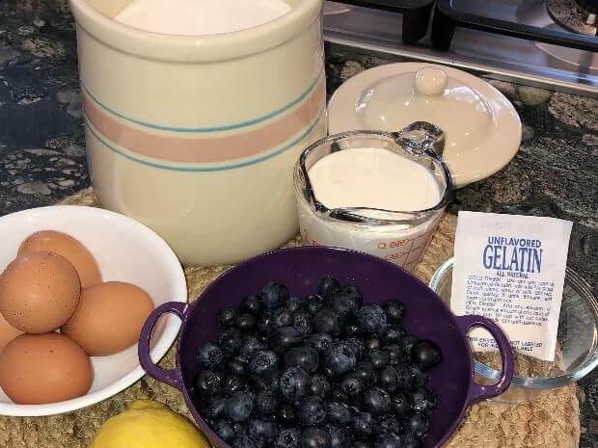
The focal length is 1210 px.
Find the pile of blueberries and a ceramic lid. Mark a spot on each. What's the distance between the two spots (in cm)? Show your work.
Pile of blueberries: at (317, 382), depth ≈ 62.5 cm
Ceramic lid: at (436, 105), depth ≈ 78.1 cm
Gap in the image plane ≈ 18.4 cm
Depth gap = 78.1 − 62.5 = 15.6 cm
Total distance = √(gap in the image plane² + depth gap²) = √(18.4² + 15.6²) = 24.1 cm
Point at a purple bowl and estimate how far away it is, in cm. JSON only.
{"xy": [373, 290], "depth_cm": 68.6}
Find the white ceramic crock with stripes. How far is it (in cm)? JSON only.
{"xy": [201, 89], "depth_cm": 62.8}
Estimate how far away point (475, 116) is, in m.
0.778
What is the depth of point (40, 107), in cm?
87.7
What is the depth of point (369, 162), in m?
0.727
